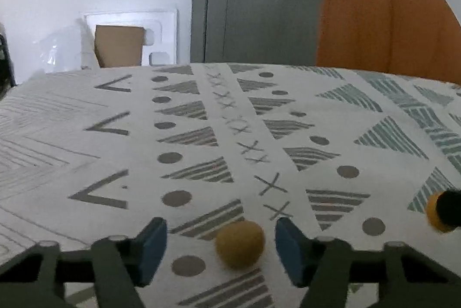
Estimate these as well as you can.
**what is distance of the brownish-yellow round fruit at [239, 242] to the camera
[A] 714 millimeters
[B] 1485 millimeters
[C] 344 millimeters
[D] 165 millimeters**
D

**Give your best guess for how wide the brownish-yellow round fruit at [239, 242] is.
[A] 27 millimeters
[B] 12 millimeters**
A

